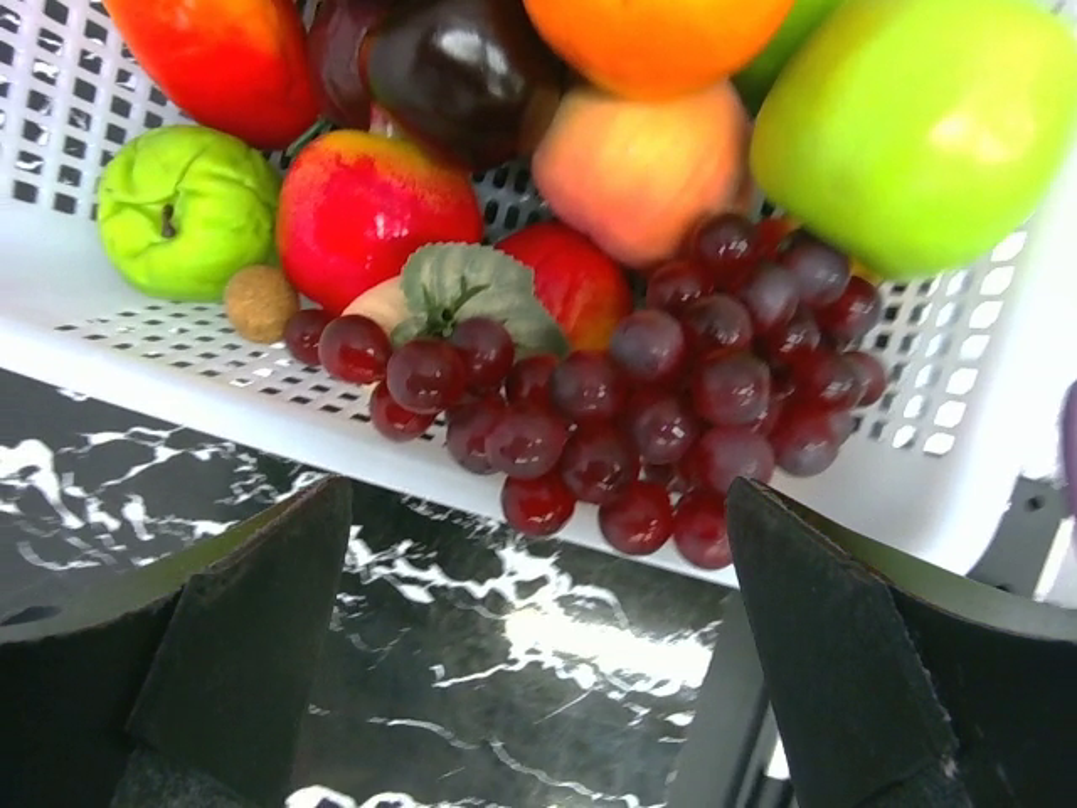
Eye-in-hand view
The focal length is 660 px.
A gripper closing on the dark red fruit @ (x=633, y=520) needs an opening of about 2.0 centimetres.
